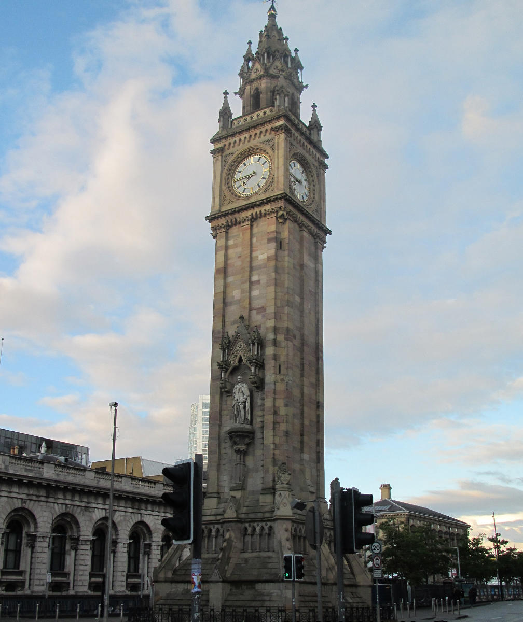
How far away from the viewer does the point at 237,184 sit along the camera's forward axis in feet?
165

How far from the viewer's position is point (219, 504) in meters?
42.5

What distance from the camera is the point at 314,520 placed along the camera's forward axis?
18.0m

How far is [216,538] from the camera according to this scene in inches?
1617

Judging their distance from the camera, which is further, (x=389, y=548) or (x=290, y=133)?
(x=389, y=548)

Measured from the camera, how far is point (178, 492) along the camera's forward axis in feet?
41.1

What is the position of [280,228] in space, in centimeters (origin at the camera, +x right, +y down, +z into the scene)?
(137, -581, 4728)

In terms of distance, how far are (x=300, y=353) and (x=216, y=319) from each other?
643 centimetres

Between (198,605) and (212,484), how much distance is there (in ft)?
99.8

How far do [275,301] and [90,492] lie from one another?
73.3ft

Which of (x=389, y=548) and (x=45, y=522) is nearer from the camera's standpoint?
(x=45, y=522)

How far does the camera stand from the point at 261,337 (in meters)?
44.3

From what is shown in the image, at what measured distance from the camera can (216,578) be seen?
38.0 m

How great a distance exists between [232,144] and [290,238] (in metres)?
9.92

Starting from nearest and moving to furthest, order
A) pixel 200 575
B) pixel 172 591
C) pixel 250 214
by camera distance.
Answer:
pixel 200 575
pixel 172 591
pixel 250 214

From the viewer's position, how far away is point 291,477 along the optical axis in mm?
41688

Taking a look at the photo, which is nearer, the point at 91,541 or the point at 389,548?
the point at 91,541

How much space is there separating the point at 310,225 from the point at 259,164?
5919 mm

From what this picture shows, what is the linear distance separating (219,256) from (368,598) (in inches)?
978

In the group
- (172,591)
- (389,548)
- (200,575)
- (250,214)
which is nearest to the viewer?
(200,575)

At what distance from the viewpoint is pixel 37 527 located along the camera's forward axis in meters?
48.7

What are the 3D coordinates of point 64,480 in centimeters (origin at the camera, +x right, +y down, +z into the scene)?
(-1498, 1289, 5112)

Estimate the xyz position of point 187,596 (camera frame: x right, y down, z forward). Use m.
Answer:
(-4.41, 16.94, 39.91)
